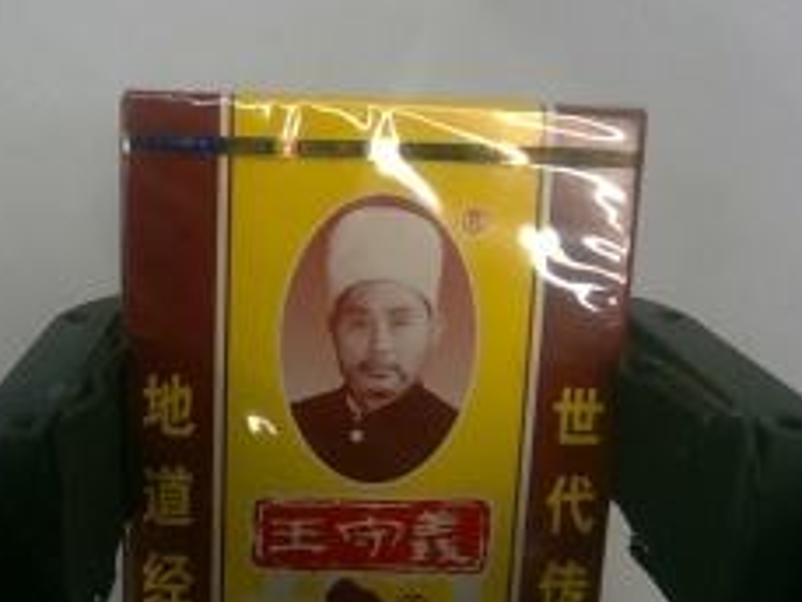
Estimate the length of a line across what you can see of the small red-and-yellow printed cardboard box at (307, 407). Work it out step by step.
Actual span ≈ 5.5 cm
Opposite edges: (131, 407), (607, 407)
Span in pixels = 607 - 131 = 476 px
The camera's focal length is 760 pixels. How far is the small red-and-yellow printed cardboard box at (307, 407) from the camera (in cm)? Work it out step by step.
Distance = focal length · actual span / span in pixels = 760 · 5.5 / 476 = 8.8 cm
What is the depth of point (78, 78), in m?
0.146
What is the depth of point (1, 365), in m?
0.141
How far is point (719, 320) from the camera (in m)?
0.137
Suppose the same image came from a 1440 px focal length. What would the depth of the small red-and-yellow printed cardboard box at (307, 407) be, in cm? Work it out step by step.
Distance = focal length · actual span / span in pixels = 1440 · 5.5 / 476 = 16.6 cm
